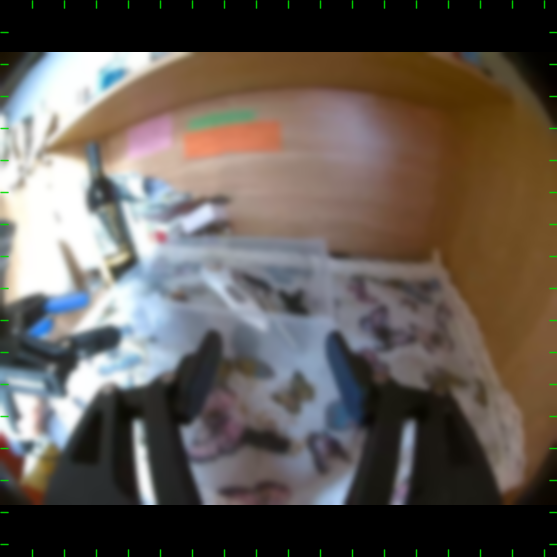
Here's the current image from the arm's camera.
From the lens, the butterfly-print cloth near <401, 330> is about 24.0 cm away.
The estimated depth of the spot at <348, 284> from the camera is 32.9 cm.
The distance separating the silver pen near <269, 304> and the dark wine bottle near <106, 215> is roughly 32.3 cm.
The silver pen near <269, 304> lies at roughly 27.5 cm from the camera.
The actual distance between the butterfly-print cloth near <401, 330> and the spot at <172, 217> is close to 42.2 cm.
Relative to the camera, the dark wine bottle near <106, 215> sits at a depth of 27.6 cm.
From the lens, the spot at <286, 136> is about 32.5 cm away.
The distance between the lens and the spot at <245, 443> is 14.6 cm.
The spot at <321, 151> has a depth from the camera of 32.9 cm.
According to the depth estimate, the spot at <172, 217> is 36.1 cm from the camera.
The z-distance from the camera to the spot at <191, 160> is 37.9 cm.
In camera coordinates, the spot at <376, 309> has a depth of 27.8 cm.
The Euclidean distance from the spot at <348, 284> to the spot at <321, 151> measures 24.2 cm.
